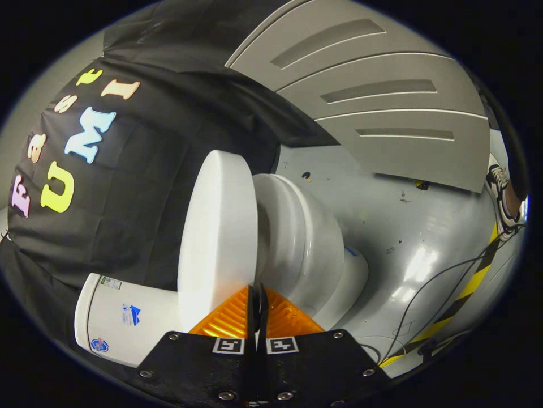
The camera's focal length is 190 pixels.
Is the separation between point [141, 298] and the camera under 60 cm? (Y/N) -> Y
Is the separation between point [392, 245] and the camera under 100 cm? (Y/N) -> Y
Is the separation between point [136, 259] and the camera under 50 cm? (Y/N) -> N
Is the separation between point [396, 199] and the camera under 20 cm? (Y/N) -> N
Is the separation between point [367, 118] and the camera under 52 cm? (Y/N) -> Y
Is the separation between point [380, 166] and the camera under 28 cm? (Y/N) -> N
